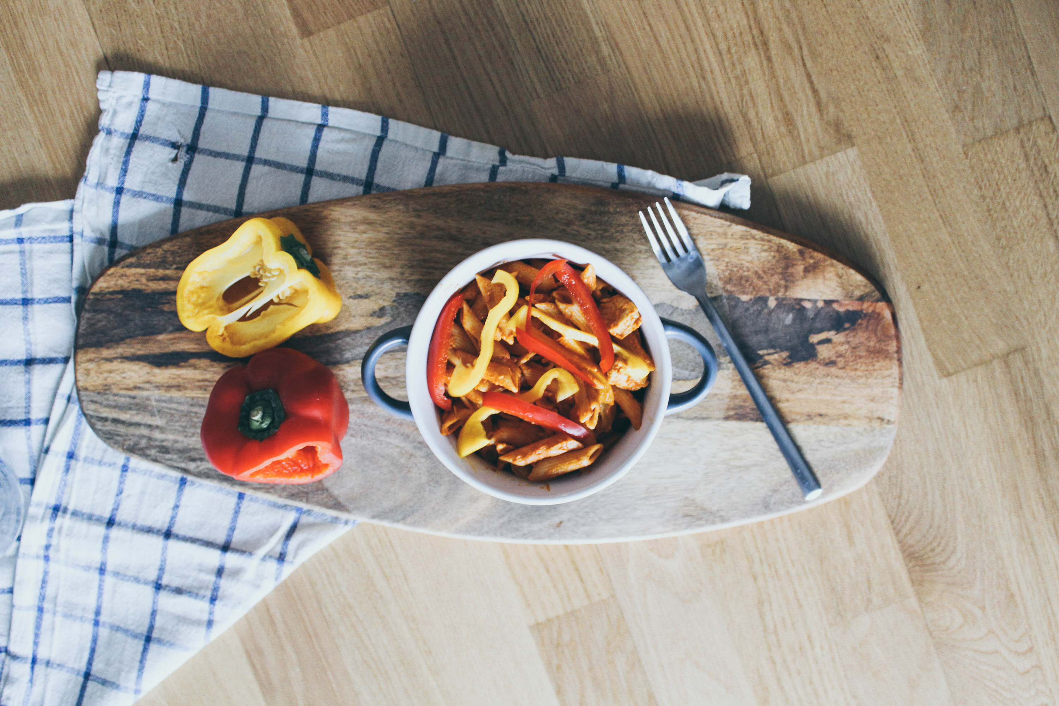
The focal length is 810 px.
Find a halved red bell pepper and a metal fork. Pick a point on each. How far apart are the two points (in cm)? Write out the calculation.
Halved red bell pepper: at (276, 420), depth ≈ 45.8 cm
Metal fork: at (695, 286), depth ≈ 48.5 cm
Difference across the image ≈ 25.6 cm
Depth difference = 48.5 - 45.8 = 2.7 cm
Distance = √(difference across the image² + depth difference²) = √(25.6² + 2.7²) = 25.7 cm
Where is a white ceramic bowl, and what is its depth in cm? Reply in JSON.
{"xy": [483, 468], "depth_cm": 43.5}
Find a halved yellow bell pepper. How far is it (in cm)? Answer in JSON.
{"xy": [255, 288], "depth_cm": 48.6}
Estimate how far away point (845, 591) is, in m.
0.571
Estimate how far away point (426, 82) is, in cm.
56.3
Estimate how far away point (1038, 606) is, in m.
0.571
